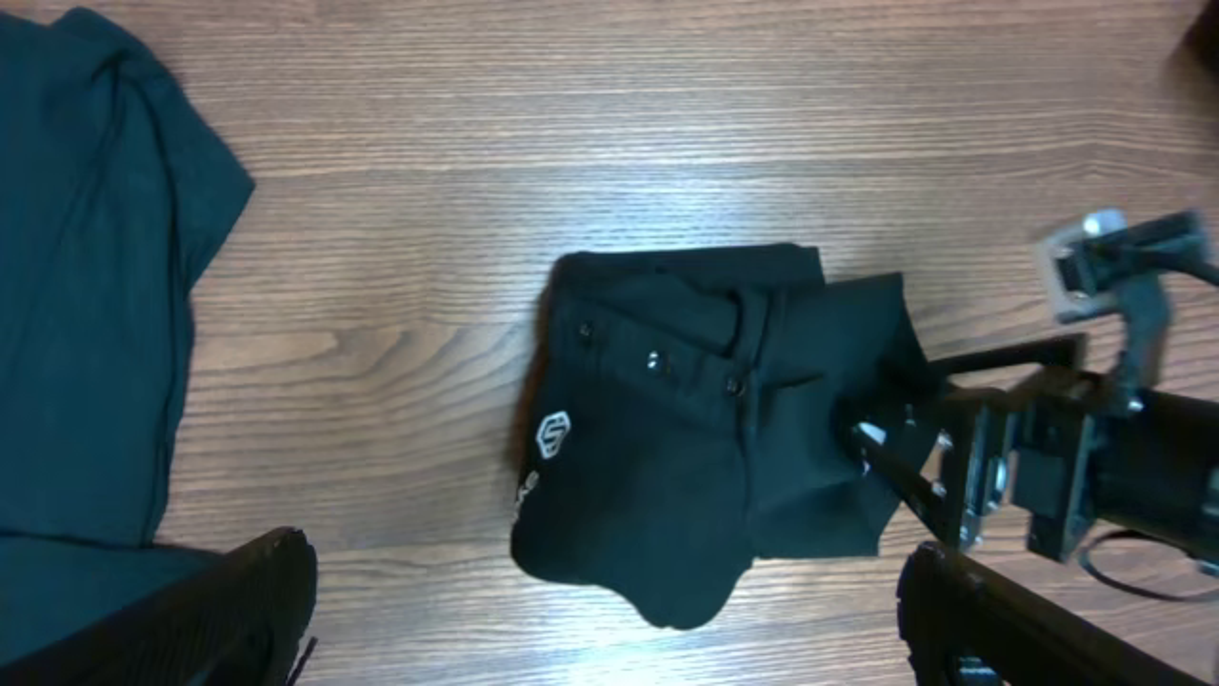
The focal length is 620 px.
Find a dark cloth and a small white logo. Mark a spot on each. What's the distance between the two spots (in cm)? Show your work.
Dark cloth: at (713, 353), depth ≈ 29.0 cm
Small white logo: at (557, 425), depth ≈ 31.0 cm
Offset in the image plane ≈ 8.3 cm
Depth offset = 31.0 - 29.0 = 2.0 cm
Total distance = √(offset in the image plane² + depth offset²) = √(8.3² + 2.0²) = 8.5 cm
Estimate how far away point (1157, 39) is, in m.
0.416
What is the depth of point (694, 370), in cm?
28.6
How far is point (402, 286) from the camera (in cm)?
34.7
